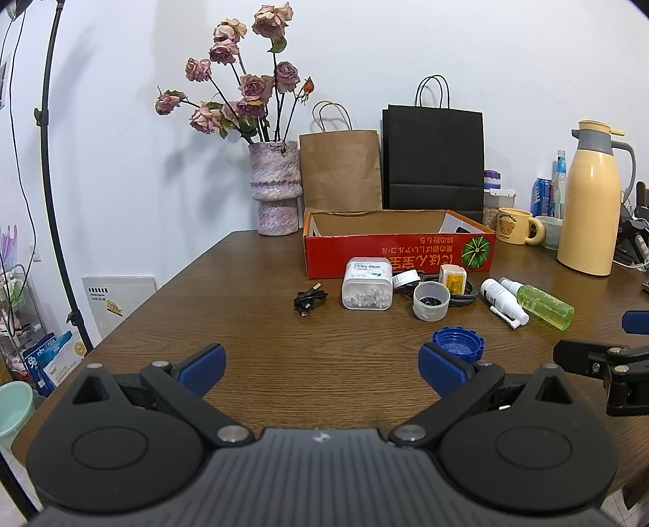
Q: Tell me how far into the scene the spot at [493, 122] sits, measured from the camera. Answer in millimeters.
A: 736 mm.
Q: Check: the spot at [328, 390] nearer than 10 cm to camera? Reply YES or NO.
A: NO.
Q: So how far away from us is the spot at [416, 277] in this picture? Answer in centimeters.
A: 41.5 cm.
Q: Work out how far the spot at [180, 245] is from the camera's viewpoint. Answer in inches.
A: 37.1 in.
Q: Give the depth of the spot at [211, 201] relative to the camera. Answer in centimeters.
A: 88.5 cm.
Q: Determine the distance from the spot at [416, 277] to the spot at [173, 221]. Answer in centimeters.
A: 82.2 cm.
